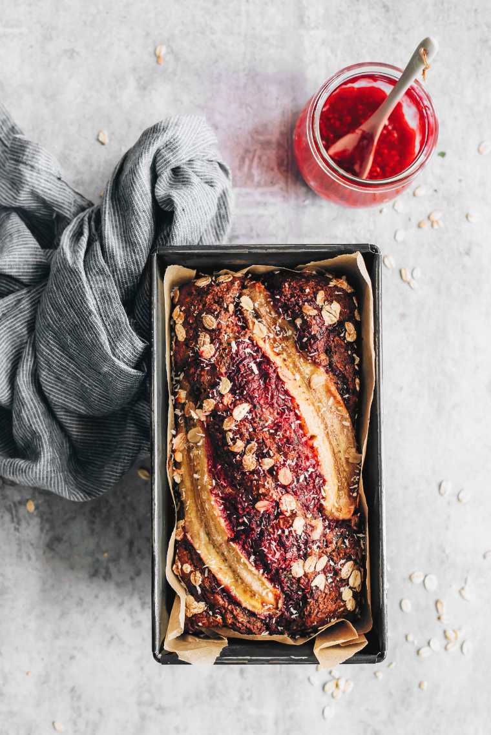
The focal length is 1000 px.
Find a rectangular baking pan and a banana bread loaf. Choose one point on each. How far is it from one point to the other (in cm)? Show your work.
Rectangular baking pan: pixel (159, 450), depth: about 54.2 cm
Banana bread loaf: pixel (267, 453), depth: about 53.6 cm
Difference across the image: about 5.9 cm
Depth difference = 54.2 - 53.6 = 0.6 cm
Total distance = sqrt(difference across the image^2 + depth difference^2) = sqrt(5.9^2 + 0.6^2) = 5.9 cm
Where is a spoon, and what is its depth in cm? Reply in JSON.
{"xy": [378, 120], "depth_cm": 59.2}
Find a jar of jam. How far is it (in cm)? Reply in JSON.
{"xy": [352, 113], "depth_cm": 61.5}
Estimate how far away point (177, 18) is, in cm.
65.5
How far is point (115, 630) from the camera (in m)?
0.651
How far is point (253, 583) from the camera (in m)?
0.543
